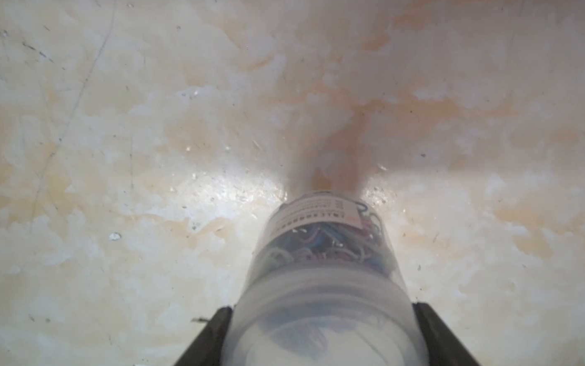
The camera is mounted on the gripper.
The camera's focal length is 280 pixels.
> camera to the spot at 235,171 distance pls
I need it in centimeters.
16.2 cm
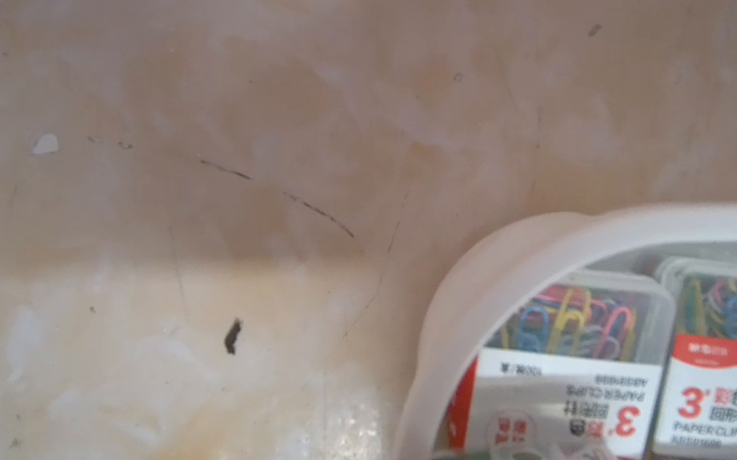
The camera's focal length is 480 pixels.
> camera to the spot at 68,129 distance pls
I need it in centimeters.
13.7 cm
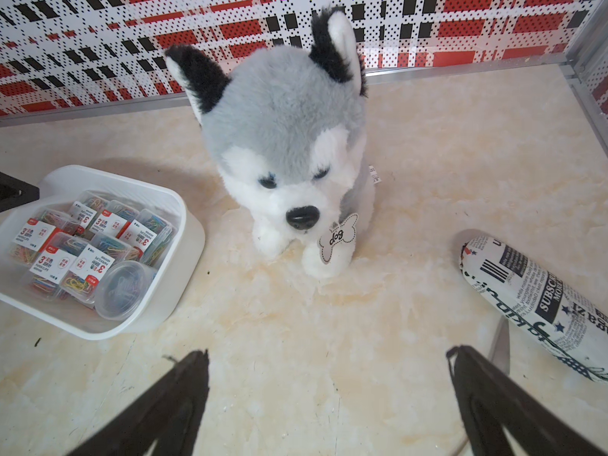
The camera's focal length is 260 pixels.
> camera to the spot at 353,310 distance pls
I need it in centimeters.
29.4 cm
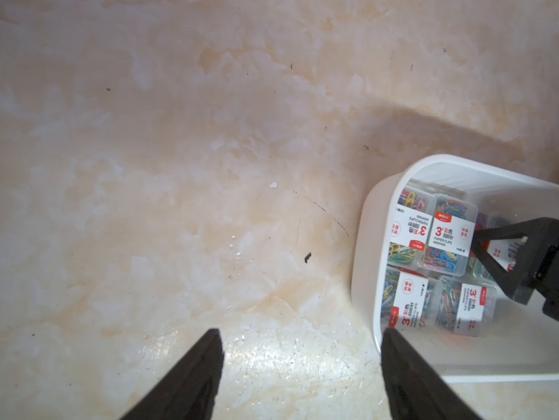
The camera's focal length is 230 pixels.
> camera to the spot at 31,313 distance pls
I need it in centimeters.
18.8 cm
